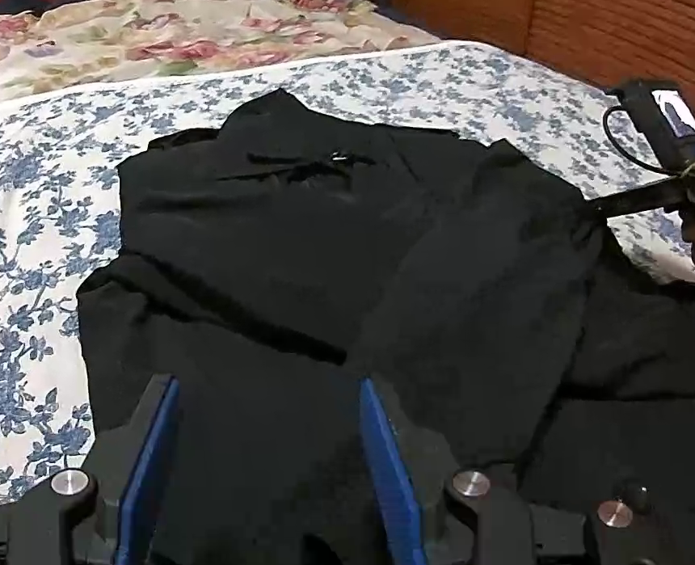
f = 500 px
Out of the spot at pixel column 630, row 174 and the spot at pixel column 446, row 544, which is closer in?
The spot at pixel column 446, row 544.
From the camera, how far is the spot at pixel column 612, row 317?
327 mm.
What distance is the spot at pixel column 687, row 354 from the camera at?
290 mm.
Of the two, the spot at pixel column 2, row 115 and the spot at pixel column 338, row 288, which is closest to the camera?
The spot at pixel column 338, row 288.
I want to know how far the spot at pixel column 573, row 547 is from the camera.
74 mm.
